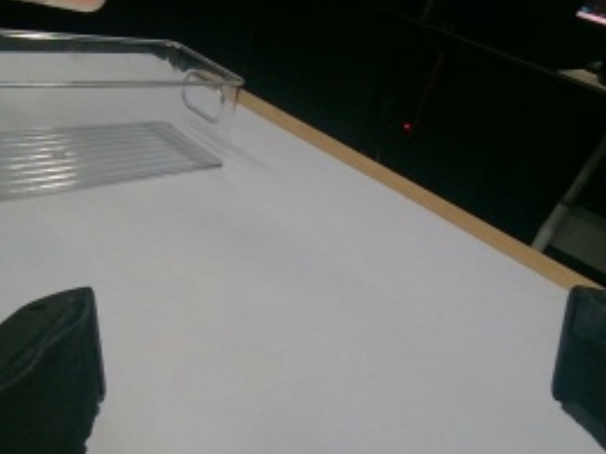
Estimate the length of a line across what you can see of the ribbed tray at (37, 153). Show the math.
Physical size ≈ 4.0 cm
Edge pixels: (36, 131), (40, 193)
Size in the image = √((40 - 36)² + (193 - 131)²) = 62 px
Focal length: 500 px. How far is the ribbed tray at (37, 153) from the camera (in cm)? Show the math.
Distance = focal length × physical size / size in the image = 500 × 4.0 / 62 = 32.3 cm
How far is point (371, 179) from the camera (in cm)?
49.0
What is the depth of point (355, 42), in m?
1.489
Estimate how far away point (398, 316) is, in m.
0.317
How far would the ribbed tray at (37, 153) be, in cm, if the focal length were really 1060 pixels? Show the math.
Distance = focal length × physical size / size in the image = 1060 × 4.0 / 62 = 68.4 cm
